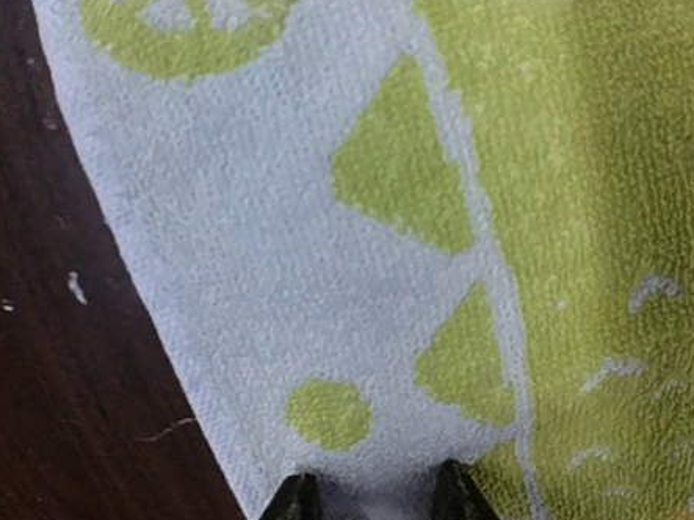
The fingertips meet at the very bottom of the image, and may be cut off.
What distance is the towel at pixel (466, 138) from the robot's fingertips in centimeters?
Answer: about 7.0 centimeters
